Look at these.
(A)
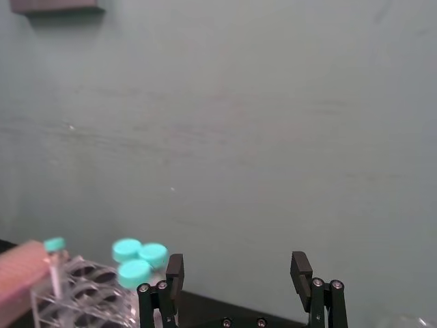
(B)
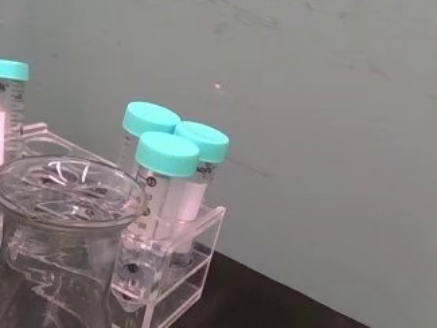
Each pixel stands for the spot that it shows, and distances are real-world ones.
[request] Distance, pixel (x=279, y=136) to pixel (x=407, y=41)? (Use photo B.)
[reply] About 20.3 cm
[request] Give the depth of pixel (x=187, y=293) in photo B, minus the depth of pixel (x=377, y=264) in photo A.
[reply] -23.4 cm
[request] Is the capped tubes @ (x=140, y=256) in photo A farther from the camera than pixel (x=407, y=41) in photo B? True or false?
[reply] False
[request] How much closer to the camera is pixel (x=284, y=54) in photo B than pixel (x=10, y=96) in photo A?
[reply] 17.4 cm
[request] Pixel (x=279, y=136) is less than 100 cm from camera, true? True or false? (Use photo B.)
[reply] True
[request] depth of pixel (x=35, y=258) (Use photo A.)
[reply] About 43.3 cm
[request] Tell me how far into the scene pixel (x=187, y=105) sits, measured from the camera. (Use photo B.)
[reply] About 76.9 cm
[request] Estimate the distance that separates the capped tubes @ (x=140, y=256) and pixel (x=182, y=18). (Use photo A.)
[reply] About 54.5 cm
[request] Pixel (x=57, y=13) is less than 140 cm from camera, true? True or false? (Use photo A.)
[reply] True
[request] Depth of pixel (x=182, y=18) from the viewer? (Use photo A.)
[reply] About 62.9 cm
